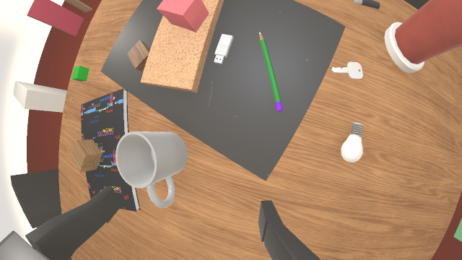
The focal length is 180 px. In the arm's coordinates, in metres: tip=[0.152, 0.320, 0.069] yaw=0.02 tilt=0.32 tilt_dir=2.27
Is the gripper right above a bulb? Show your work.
Bulb: at (353, 144)
Where the gripper would land: (234, 162)
Offset right in the image ≈ 0.156 m
Offset up in the image ≈ 0.030 m
Image right, in the arm's axes = (cos(yaw), sin(yaw)) = (cos(0.02), sin(0.02)) = (1.000, 0.020)
Image up, in the arm's axes = (-sin(yaw), cos(yaw)) = (-0.020, 1.000)
Move = offset right · image right + offset up · image up = 0.156 · (1.000, 0.020) + 0.030 · (-0.020, 1.000) = (0.155, 0.033) m
Target = tip + move = (0.152, 0.320) + (0.155, 0.033) = (0.307, 0.353) m
Length of the move = √(0.155² + 0.033²) = 0.158 m
Lined up (within 0.02 m)? 0.158 ≥ 0.02, so no
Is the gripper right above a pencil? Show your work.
Pencil: at (271, 74)
Where the gripper would land: (234, 162)
Offset right in the image ≈ 0.049 m
Offset up in the image ≈ 0.121 m
Image right, in the arm's axes = (cos(yaw), sin(yaw)) = (cos(0.02), sin(0.02)) = (1.000, 0.020)
Image up, in the arm's axes = (-sin(yaw), cos(yaw)) = (-0.020, 1.000)
Move = offset right · image right + offset up · image up = 0.049 · (1.000, 0.020) + 0.121 · (-0.020, 1.000) = (0.047, 0.122) m
Target = tip + move = (0.152, 0.320) + (0.047, 0.122) = (0.199, 0.442) m
Length of the move = √(0.047² + 0.122²) = 0.131 m
Lined up (within 0.02 m)? 0.131 ≥ 0.02, so no
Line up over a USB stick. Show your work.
USB stick: at (223, 48)
Where the gripper would land: (234, 162)
Offset right in the image ≈ -0.018 m
Offset up in the image ≈ 0.163 m
Image right, in the arm's axes = (cos(yaw), sin(yaw)) = (cos(0.02), sin(0.02)) = (1.000, 0.020)
Image up, in the arm's axes = (-sin(yaw), cos(yaw)) = (-0.020, 1.000)
Move = offset right · image right + offset up · image up = -0.018 · (1.000, 0.020) + 0.163 · (-0.020, 1.000) = (-0.021, 0.163) m
Target = tip + move = (0.152, 0.320) + (-0.021, 0.163) = (0.131, 0.483) m
Length of the move = √((-0.021)² + 0.163²) = 0.164 m
Lined up to begin with (within 0.02 m)? 0.164 ≥ 0.02, so no
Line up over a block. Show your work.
Block: at (184, 13)
Where the gripper would land: (234, 162)
Offset right in the image ≈ -0.056 m
Offset up in the image ≈ 0.192 m
Image right, in the arm's axes = (cos(yaw), sin(yaw)) = (cos(0.02), sin(0.02)) = (1.000, 0.020)
Image up, in the arm's axes = (-sin(yaw), cos(yaw)) = (-0.020, 1.000)
Move = offset right · image right + offset up · image up = -0.056 · (1.000, 0.020) + 0.192 · (-0.020, 1.000) = (-0.060, 0.191) m
Target = tip + move = (0.152, 0.320) + (-0.060, 0.191) = (0.092, 0.511) m
Length of the move = √((-0.060)² + 0.191²) = 0.200 m
Lined up to begin with (within 0.02 m)? 0.200 ≥ 0.02, so no
